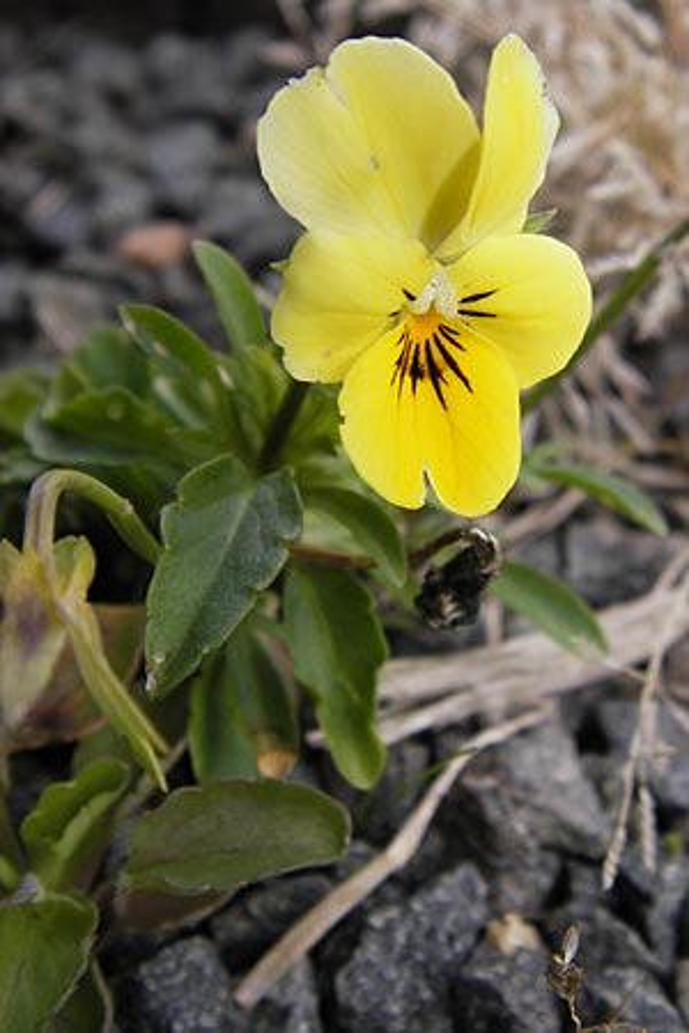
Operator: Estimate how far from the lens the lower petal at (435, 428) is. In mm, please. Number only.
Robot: 201
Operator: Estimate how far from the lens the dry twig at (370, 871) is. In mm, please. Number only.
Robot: 227
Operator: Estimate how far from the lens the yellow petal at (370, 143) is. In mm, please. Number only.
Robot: 193
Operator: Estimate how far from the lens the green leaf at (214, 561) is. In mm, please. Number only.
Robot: 208
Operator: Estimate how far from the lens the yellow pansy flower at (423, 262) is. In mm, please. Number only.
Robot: 194
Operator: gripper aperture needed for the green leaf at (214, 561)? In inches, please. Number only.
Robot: 0.4
